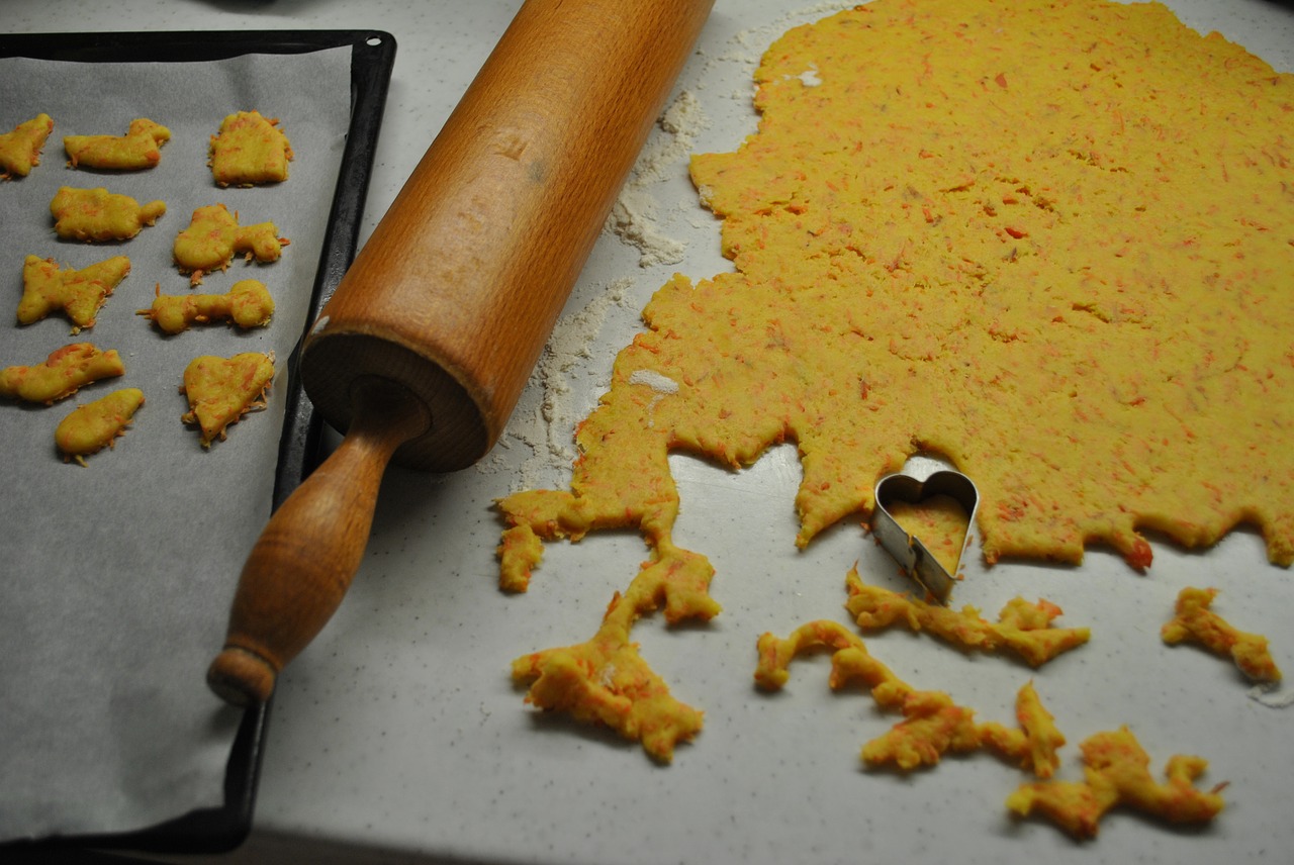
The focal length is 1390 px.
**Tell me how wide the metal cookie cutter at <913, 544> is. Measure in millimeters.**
33 mm

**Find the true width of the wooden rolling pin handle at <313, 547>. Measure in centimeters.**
2.8 cm

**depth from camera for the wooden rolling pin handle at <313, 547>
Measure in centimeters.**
39.0 cm

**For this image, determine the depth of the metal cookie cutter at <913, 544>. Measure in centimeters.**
43.2 cm

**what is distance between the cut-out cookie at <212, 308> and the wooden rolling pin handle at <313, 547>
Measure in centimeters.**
15.6 cm

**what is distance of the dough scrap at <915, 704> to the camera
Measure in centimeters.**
41.1 cm

